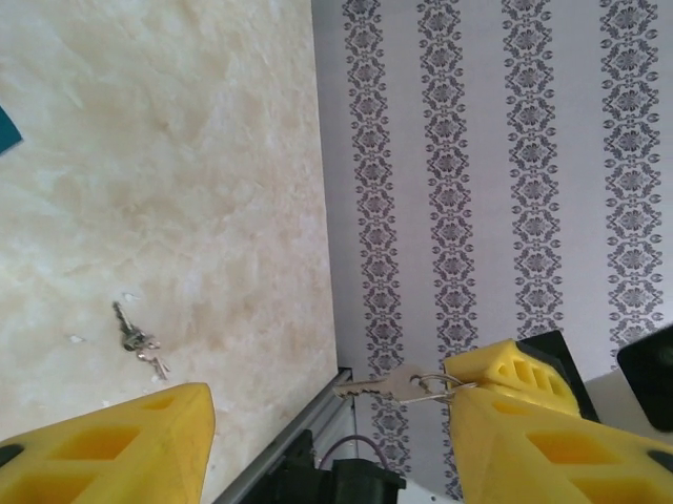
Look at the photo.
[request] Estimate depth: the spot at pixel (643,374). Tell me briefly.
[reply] 7.5 inches.
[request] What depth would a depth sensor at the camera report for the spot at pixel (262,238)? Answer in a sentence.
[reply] The spot at pixel (262,238) sits about 20.3 inches away.
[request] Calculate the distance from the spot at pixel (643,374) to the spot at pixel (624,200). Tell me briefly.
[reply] 21.7 inches or so.
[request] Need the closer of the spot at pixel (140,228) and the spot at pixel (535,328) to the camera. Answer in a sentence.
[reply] I'd say the spot at pixel (140,228).
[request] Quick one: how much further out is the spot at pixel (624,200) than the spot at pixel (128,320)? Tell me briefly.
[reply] Approximately 12.2 inches.
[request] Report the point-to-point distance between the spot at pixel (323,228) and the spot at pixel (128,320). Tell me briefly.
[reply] 16.9 inches or so.
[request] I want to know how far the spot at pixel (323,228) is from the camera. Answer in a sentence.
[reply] It's roughly 28.0 inches from the lens.
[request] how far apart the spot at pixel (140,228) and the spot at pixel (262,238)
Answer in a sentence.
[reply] It's about 7.6 inches.
